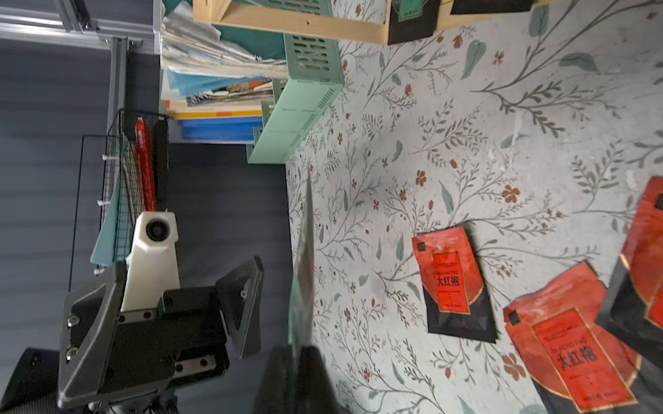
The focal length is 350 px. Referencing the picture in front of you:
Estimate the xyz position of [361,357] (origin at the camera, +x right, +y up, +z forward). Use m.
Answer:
(0.038, -0.192, 0.521)

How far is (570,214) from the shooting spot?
252 mm

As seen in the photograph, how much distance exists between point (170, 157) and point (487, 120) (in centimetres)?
64.6

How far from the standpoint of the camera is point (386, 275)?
0.456 m

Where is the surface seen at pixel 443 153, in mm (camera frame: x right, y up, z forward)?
(109, 52, 355)

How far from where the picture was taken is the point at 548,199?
265 mm

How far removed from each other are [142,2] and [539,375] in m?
0.828

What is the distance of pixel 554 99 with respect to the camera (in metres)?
0.254

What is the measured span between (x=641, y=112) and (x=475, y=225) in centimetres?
14.0

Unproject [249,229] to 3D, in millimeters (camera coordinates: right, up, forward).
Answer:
(-187, -43, 781)

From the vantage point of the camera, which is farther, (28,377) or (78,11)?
(78,11)

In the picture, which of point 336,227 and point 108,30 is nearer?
point 336,227

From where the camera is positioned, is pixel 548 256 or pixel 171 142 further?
pixel 171 142

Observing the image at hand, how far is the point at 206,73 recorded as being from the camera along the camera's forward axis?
458mm

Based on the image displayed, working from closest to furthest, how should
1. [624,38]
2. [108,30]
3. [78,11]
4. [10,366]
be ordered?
[624,38] → [10,366] → [78,11] → [108,30]

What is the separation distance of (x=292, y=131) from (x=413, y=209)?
12.80 inches

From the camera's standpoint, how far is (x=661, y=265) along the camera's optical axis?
20.9 cm

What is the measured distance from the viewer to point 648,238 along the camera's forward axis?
21.4 cm

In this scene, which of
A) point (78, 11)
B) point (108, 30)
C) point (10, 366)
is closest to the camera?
point (10, 366)

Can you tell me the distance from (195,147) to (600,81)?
0.714 m

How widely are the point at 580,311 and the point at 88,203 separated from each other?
75.7cm

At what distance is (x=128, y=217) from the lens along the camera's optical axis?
1.749 ft

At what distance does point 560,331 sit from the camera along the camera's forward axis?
0.261m
